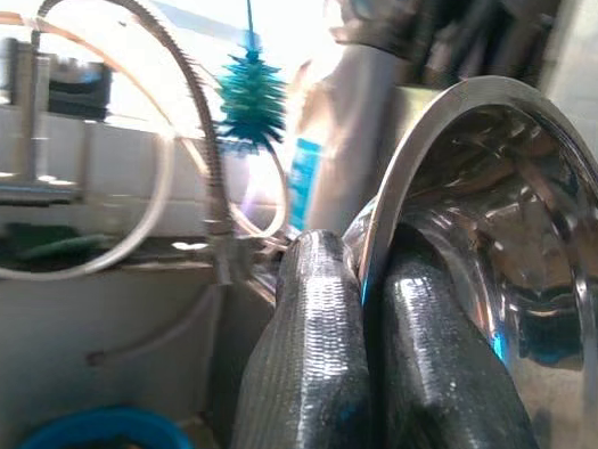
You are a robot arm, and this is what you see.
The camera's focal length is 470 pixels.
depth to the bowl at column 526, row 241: 0.165 m
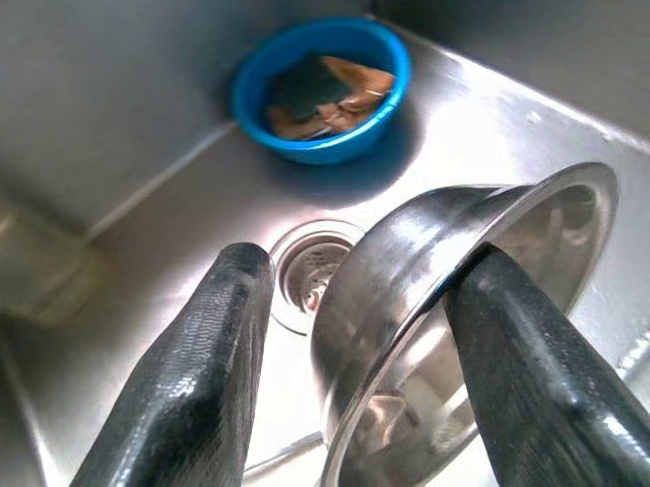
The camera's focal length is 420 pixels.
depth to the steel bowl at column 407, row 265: 0.091 m
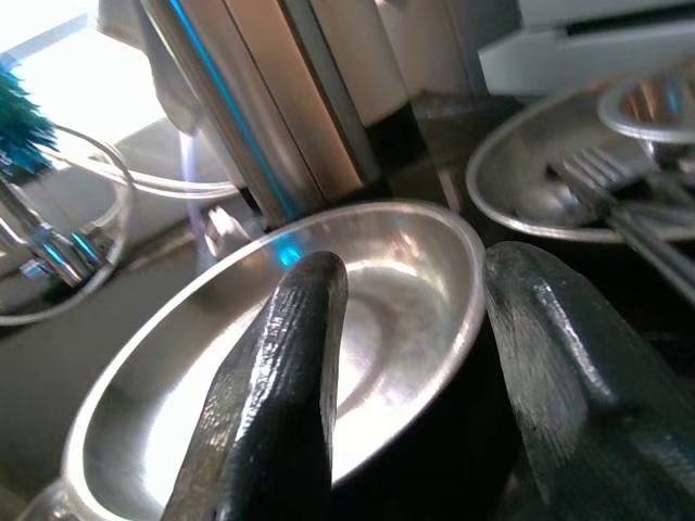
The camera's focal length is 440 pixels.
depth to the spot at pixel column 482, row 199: 0.196 m
